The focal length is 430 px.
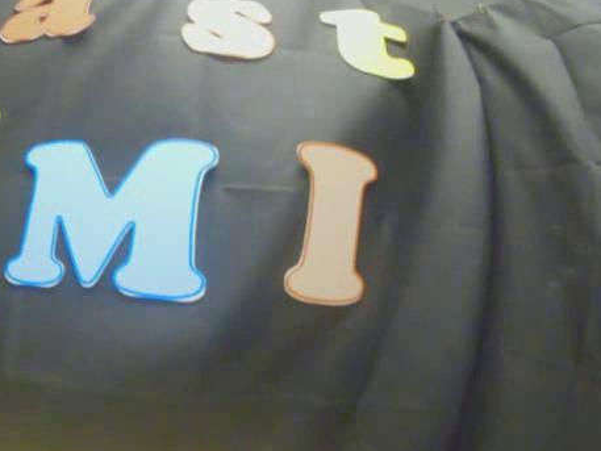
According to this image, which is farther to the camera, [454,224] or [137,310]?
[454,224]

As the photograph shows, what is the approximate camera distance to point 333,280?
2.445 feet

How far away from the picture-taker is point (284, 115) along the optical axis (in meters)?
0.828

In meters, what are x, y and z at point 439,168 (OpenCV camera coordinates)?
(0.306, -0.149, 0.876)

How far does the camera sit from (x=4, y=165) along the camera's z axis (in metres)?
0.652

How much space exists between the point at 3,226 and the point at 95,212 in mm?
176

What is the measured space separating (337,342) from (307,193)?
0.994 feet

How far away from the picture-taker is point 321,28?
0.948 m

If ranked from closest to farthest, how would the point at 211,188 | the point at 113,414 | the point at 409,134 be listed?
the point at 113,414 → the point at 211,188 → the point at 409,134

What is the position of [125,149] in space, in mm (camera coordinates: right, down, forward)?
(-304, -170, 723)

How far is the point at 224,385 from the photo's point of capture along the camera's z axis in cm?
65.2

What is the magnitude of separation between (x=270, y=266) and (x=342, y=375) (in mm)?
257

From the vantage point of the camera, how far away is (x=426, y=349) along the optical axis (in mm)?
759

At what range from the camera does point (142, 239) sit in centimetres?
67.8

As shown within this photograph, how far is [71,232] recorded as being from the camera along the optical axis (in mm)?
651

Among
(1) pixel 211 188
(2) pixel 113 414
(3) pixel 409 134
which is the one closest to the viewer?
(2) pixel 113 414

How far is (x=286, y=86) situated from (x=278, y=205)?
311 mm

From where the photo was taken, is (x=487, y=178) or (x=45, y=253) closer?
(x=45, y=253)

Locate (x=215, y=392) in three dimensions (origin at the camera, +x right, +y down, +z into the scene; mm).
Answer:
(-134, 315, 645)

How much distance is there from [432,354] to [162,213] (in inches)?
22.68

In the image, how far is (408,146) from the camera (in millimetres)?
896

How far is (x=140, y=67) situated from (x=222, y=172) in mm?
322
